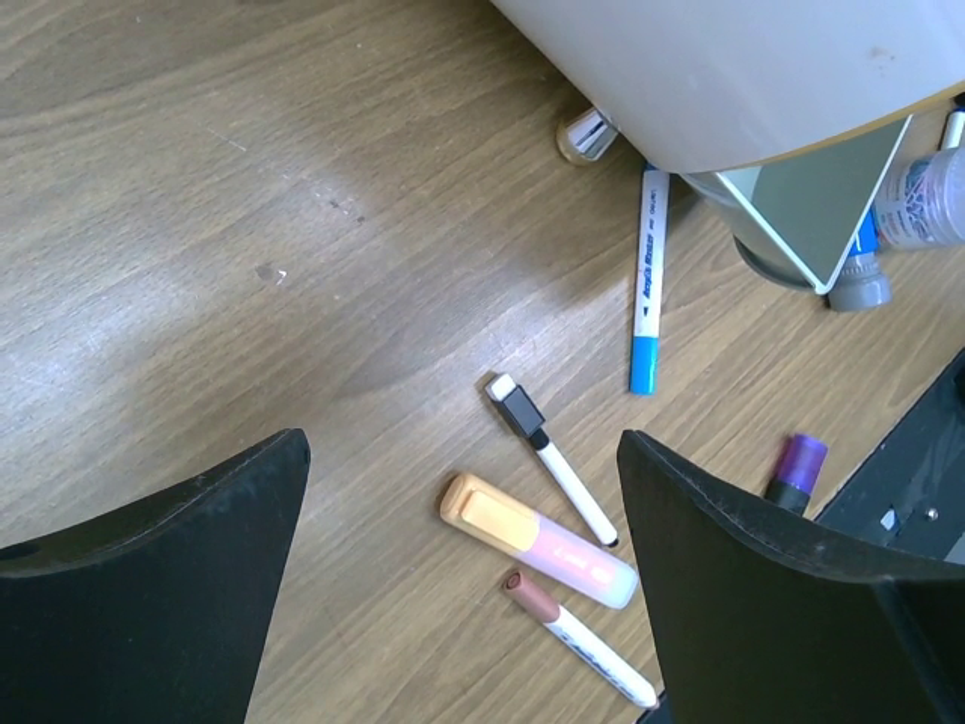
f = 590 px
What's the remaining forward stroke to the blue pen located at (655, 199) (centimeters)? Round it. About 18 centimeters
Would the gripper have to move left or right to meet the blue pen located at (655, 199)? Right
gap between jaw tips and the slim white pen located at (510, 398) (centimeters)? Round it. About 12 centimeters
